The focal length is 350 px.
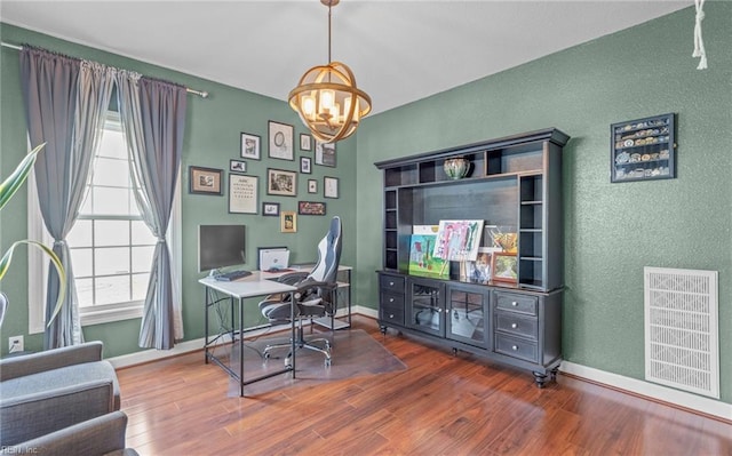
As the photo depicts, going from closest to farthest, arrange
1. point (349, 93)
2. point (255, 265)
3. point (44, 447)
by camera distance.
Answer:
point (44, 447) < point (349, 93) < point (255, 265)

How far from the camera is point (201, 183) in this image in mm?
3518

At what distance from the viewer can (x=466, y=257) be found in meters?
3.46

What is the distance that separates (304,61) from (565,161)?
2448 mm

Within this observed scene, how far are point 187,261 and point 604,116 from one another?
3.86 meters

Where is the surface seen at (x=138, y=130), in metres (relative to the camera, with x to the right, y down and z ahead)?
(-1.96, -0.84, 3.06)

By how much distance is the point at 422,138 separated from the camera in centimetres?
414

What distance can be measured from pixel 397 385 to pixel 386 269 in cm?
156

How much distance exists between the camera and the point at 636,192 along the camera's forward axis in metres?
2.63

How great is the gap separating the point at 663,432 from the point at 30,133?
4.68m

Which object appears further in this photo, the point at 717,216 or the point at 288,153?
the point at 288,153

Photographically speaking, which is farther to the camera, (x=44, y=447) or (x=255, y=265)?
(x=255, y=265)

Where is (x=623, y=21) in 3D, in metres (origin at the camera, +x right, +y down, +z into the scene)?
(1.89, -1.52, 2.59)

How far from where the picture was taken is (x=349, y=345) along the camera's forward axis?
3604mm

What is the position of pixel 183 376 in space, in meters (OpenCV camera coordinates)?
(-1.50, 1.22, 2.91)

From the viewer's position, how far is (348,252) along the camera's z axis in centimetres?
488

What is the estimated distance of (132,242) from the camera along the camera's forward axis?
3219mm

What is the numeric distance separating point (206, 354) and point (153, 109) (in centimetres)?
225

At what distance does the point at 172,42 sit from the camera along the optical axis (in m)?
2.89

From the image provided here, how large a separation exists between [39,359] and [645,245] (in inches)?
153

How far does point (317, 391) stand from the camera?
265 cm

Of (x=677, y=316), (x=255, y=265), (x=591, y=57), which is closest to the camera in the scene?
(x=677, y=316)

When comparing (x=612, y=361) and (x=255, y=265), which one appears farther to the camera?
(x=255, y=265)
